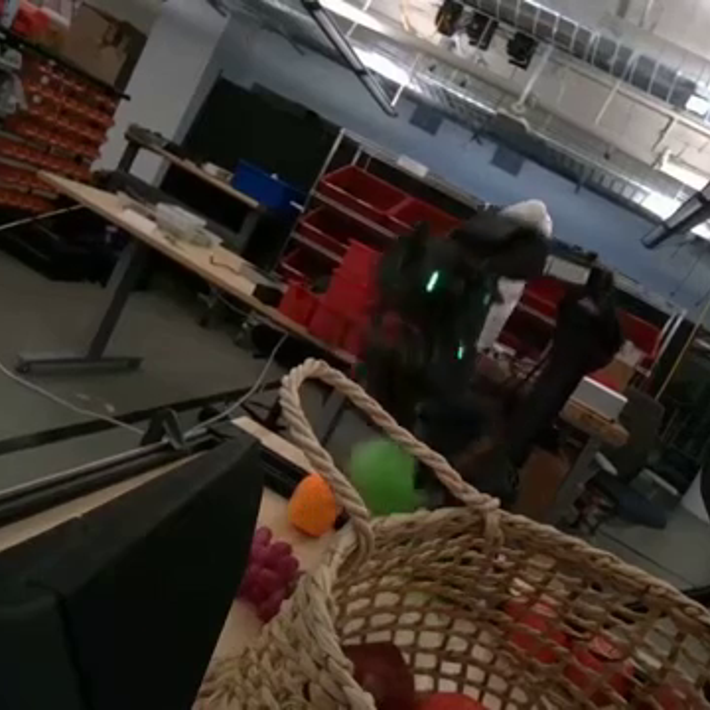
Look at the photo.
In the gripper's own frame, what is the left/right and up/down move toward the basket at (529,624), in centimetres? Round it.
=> 6 centimeters to the right, 27 centimeters down
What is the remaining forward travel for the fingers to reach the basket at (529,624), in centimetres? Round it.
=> 27 centimeters
